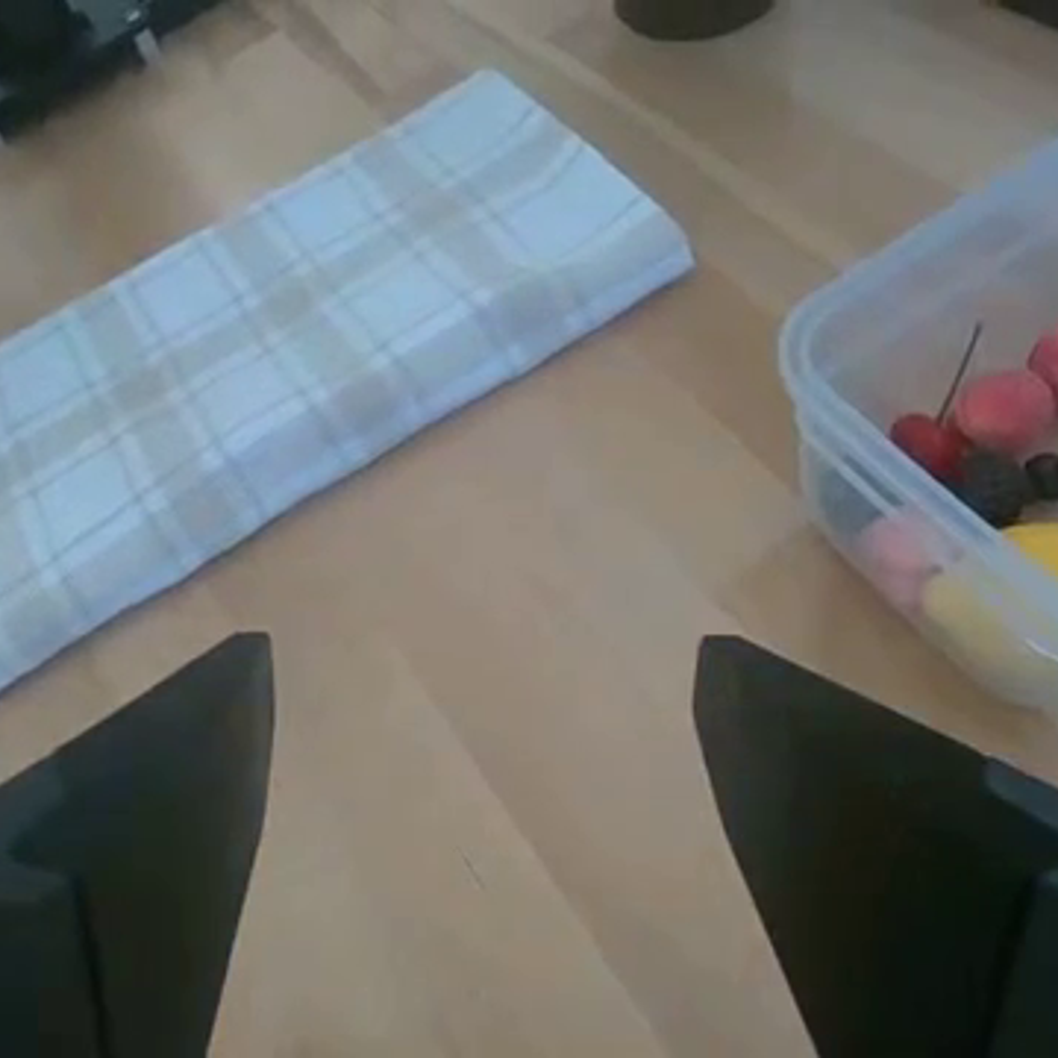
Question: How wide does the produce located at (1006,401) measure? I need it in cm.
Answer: Approximately 3 cm.

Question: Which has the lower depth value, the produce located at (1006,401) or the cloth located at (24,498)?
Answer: The nearer one is the produce.

